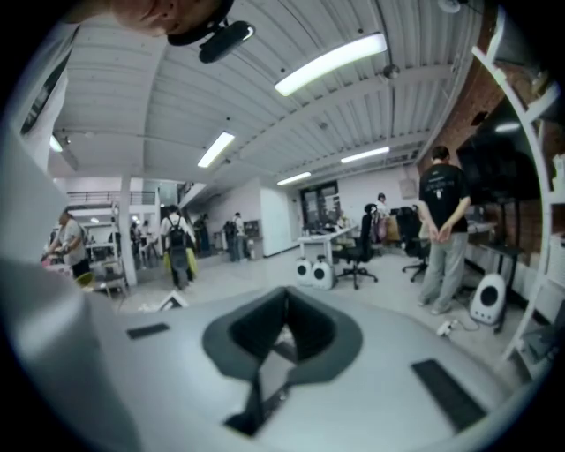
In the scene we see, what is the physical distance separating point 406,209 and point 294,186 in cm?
434.2

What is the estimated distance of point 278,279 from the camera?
2386 mm

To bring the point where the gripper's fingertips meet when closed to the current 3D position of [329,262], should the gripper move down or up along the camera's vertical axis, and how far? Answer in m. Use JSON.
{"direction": "down", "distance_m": 0.564}

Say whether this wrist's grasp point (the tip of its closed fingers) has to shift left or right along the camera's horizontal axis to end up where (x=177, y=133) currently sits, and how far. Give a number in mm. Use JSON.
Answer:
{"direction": "left", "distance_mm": 1989}

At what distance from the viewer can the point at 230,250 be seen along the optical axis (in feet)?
13.306

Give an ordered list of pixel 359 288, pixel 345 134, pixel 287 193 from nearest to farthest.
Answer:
1. pixel 359 288
2. pixel 345 134
3. pixel 287 193

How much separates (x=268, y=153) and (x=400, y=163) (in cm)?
415.2

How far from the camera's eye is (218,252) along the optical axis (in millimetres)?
4090

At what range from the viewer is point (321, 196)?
513.9 cm

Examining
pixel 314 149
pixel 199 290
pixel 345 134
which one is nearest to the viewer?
pixel 199 290

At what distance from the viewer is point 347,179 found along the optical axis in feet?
15.106

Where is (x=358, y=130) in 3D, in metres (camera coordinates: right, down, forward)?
(1.581, -2.021, 2.348)

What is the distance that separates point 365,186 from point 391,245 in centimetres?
221.7

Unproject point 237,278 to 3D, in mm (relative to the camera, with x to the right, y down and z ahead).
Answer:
(-1019, 1178, 2538)

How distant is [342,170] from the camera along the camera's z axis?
440.8 centimetres

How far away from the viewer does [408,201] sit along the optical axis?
11.368 feet

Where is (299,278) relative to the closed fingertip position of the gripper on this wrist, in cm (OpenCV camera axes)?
(21.7, 86.7, 193.9)

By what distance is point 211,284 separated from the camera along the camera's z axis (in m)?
2.228

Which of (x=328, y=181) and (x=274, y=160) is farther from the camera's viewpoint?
(x=328, y=181)

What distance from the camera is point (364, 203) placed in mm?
4362

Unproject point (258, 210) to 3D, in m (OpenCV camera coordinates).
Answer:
(-0.927, -0.376, 4.214)

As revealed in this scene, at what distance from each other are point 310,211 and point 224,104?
14.981 ft

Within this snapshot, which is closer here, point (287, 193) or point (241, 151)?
point (241, 151)

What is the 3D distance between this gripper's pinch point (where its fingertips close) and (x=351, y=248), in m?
2.240

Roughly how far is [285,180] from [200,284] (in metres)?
3.582

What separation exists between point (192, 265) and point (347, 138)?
4.468 m

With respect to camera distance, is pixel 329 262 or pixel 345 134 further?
pixel 345 134
